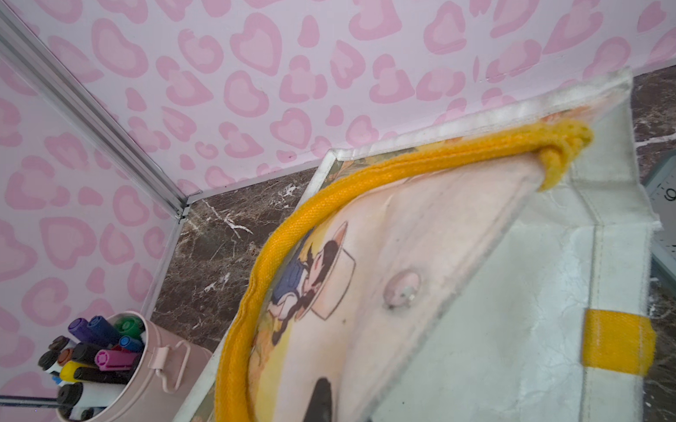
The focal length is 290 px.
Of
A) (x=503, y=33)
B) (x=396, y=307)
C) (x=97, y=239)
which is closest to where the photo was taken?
(x=396, y=307)

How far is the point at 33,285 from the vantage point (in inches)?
14.57

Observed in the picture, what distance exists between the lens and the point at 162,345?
0.894 feet

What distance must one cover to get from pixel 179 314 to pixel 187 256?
100 mm

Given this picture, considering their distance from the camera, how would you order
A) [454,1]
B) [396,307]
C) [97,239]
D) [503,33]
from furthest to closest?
[97,239]
[503,33]
[454,1]
[396,307]

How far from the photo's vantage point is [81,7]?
1.278ft

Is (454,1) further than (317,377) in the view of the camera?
Yes

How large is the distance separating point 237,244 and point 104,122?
11.43 inches

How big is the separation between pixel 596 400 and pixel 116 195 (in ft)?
2.19

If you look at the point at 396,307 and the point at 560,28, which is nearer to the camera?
the point at 396,307

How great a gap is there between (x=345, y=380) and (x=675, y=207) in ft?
1.16

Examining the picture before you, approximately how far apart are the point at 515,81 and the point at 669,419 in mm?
430

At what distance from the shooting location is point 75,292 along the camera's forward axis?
414mm

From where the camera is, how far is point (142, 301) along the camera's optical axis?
0.51m

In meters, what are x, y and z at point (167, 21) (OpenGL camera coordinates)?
(-0.231, 0.239, -0.404)

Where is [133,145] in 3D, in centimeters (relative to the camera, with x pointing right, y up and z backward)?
(-36.8, 11.0, -52.6)

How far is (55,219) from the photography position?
41.1 centimetres

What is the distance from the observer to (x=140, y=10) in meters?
0.40

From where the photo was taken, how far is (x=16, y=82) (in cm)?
40.1

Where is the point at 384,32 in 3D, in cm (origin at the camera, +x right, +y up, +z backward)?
(6.5, 23.4, -42.2)

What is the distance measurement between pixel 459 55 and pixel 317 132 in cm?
24.9

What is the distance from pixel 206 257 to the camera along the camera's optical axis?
47.0 cm

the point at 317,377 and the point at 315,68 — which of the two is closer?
the point at 317,377
